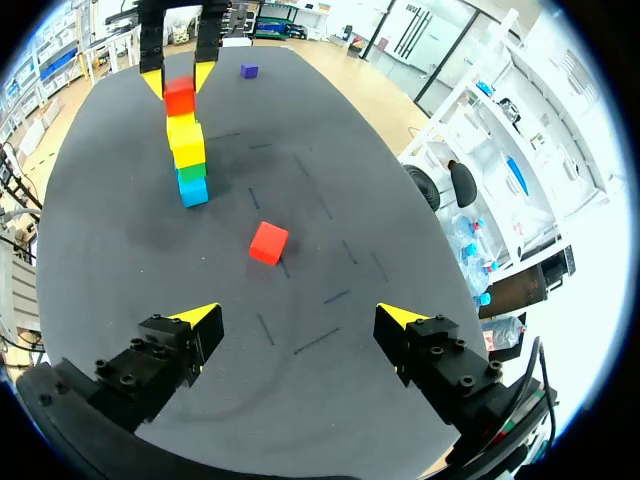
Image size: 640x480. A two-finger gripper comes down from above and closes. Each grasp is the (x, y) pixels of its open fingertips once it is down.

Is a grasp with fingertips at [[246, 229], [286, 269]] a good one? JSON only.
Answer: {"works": true}

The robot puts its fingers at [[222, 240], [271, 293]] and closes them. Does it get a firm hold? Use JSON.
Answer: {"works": false, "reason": "slips"}

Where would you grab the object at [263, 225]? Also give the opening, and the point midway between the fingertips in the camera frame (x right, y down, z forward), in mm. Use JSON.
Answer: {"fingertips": [[245, 238], [289, 256]], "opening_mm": 52, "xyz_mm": [-42, 16, 223]}

